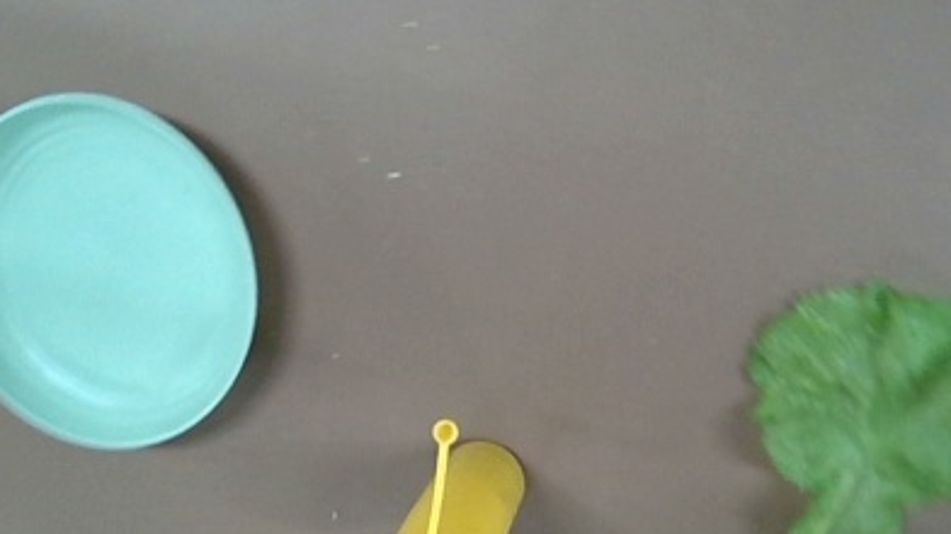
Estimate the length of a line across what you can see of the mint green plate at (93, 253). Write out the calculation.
True span ≈ 20.1 cm
Edges: (95, 95), (95, 447)
Span in pixels = 447 - 95 = 352 px
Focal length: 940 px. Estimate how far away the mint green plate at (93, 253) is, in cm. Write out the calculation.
Distance = focal length × true span / span in pixels = 940 × 20.1 / 352 = 53.7 cm
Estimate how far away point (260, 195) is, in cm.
51.7
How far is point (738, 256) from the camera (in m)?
0.472
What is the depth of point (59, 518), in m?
0.596
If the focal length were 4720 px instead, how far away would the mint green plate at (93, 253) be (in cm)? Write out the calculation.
Distance = focal length × true span / span in pixels = 4720 × 20.1 / 352 = 269.5 cm
